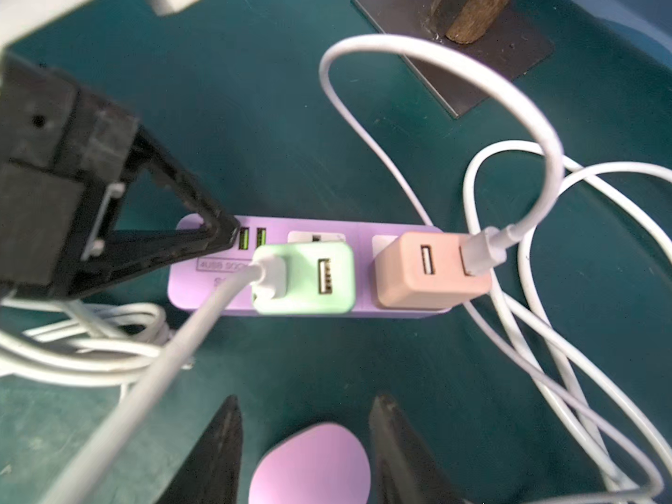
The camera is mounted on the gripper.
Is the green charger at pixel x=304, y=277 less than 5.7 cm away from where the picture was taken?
No
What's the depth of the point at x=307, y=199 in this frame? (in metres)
Roughly 0.227 m
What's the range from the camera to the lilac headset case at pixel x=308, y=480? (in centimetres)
Roughly 16.0 cm
